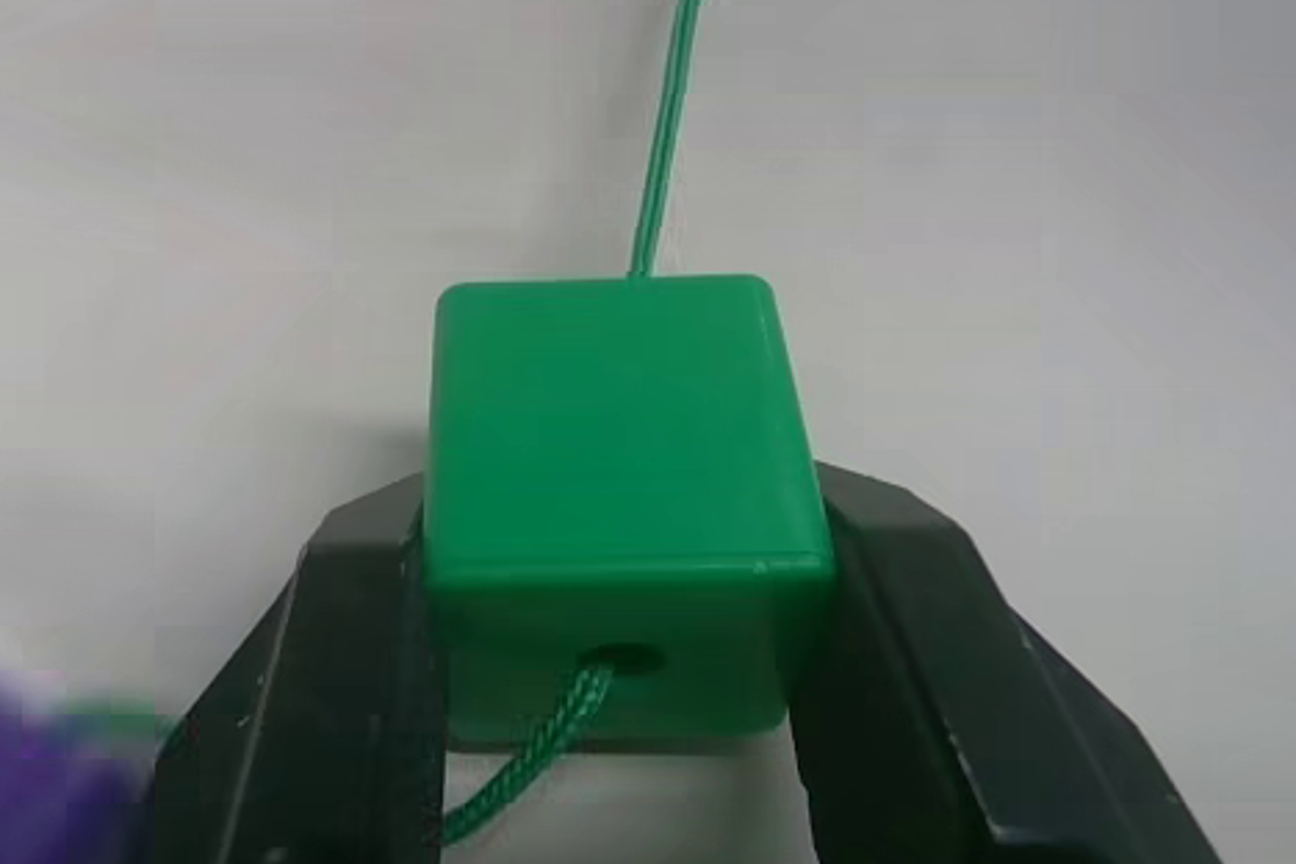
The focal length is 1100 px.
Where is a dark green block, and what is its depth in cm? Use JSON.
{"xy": [613, 486], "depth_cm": 7.9}
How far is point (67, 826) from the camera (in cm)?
8.1
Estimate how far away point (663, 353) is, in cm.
8.6
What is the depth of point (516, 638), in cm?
8.1
